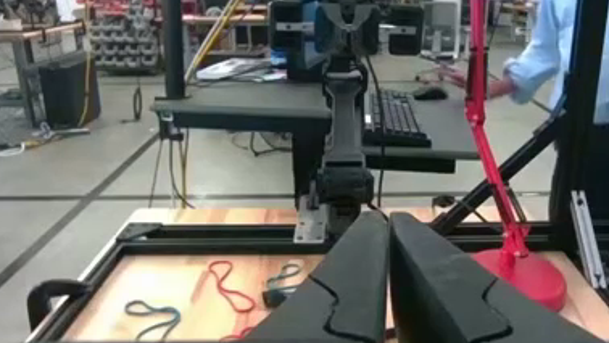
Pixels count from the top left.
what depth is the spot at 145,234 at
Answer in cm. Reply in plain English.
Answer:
Roughly 93 centimetres from the viewpoint.
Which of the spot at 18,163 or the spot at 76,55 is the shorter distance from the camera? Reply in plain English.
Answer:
The nearer one is the spot at 18,163.
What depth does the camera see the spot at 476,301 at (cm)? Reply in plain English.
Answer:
The camera is 7 centimetres from the spot at 476,301.
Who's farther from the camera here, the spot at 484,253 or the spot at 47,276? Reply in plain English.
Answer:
The spot at 47,276 is the more distant one.
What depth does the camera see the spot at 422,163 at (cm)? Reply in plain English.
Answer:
That's 113 centimetres.
